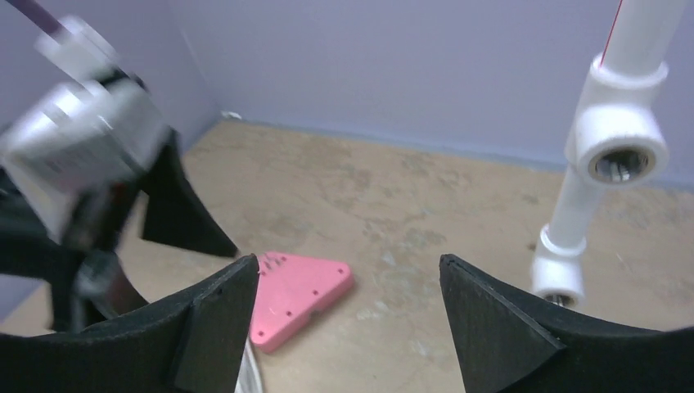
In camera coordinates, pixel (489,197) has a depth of 55.5 cm.
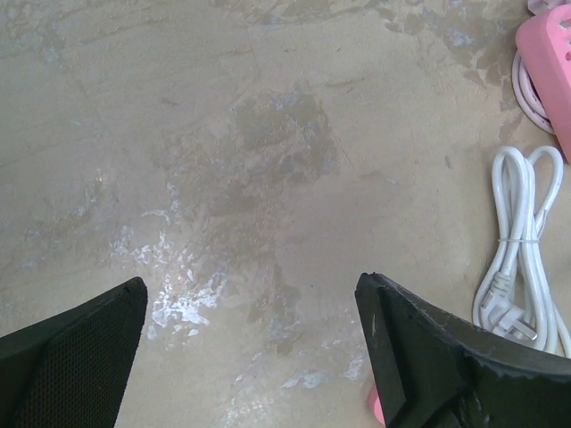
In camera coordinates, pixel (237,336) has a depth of 31.0 cm.
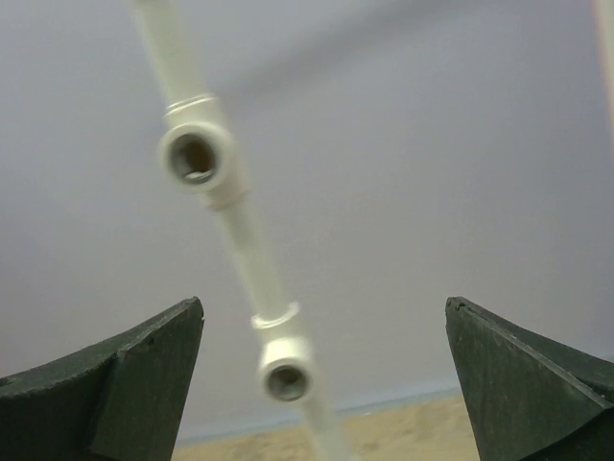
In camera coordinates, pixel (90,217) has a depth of 66.8 cm.
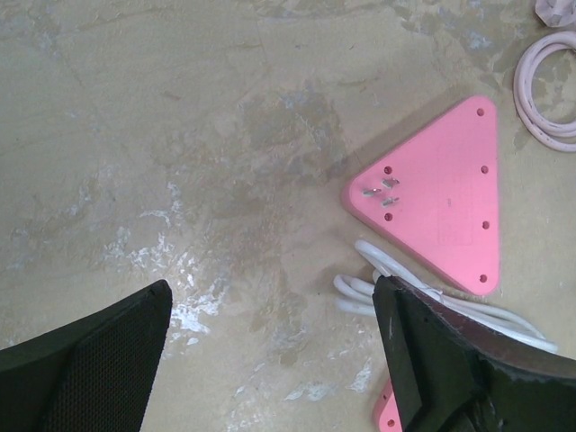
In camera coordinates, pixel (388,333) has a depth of 14.2 cm.
